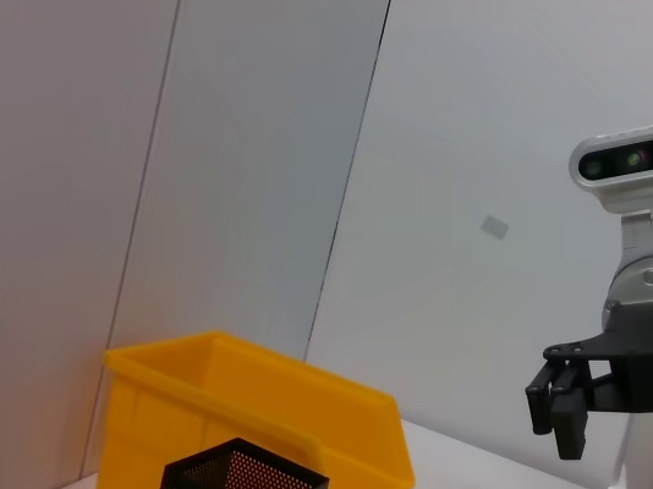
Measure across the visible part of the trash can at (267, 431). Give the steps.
Physical span ≈ 22.6 cm
Opposite edges: (105, 426), (403, 437)
Span in pixels = √((403 - 105)² + (437 - 426)²) = 298 px
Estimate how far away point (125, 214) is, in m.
0.567
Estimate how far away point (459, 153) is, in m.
0.897
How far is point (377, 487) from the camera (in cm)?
59.9
